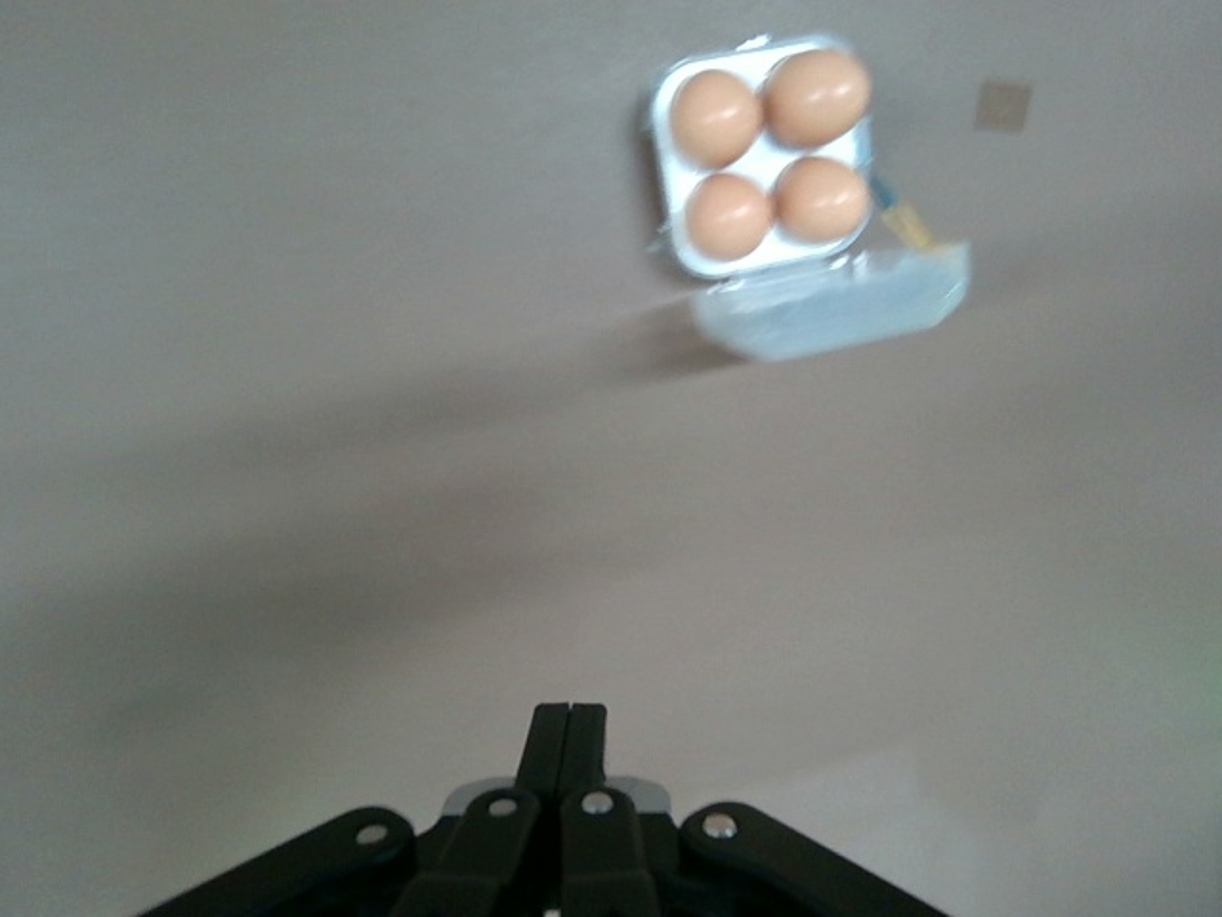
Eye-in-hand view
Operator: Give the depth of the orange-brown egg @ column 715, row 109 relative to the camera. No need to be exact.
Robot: The depth is 33 cm.
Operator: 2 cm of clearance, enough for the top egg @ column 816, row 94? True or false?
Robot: False
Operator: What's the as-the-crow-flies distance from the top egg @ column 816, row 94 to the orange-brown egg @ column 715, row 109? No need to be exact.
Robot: I get 5 cm.
